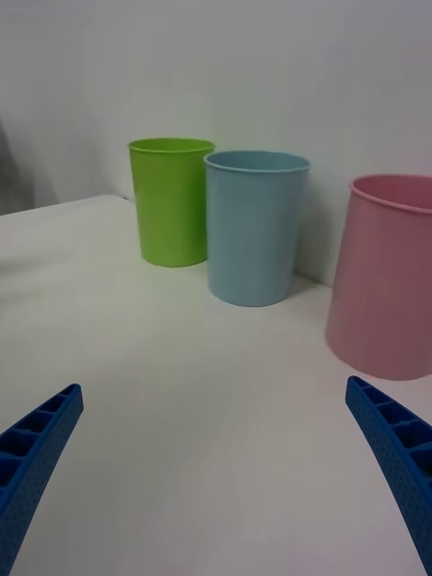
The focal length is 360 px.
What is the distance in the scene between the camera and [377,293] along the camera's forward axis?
0.404 m

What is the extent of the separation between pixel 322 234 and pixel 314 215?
0.036 metres

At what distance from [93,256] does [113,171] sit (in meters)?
0.455

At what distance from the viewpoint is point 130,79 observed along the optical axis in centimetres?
86.9

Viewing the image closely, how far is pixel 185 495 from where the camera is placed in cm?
31.7

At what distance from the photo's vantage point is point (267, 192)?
0.487 metres

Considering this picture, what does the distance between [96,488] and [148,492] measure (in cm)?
4.8

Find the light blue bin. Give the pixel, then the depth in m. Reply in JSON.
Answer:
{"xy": [255, 229], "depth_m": 0.517}

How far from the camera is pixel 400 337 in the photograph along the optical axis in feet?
1.355

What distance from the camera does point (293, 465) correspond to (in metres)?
0.343

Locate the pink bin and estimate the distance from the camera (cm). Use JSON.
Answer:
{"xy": [387, 279], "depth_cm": 38.9}

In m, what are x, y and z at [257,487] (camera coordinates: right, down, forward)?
(0.042, 0.182, 0.324)

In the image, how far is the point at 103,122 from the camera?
1031mm

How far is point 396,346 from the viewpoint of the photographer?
0.420m

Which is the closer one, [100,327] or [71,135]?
[100,327]

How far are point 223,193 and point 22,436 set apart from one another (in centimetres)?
44.9

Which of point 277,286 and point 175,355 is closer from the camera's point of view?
point 175,355

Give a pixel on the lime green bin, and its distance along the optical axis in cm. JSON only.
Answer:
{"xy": [171, 202], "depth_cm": 63.7}

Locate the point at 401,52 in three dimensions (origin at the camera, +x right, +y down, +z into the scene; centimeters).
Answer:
(24.3, -30.5, 44.8)

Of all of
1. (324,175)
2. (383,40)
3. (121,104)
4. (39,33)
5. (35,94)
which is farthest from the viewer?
(35,94)
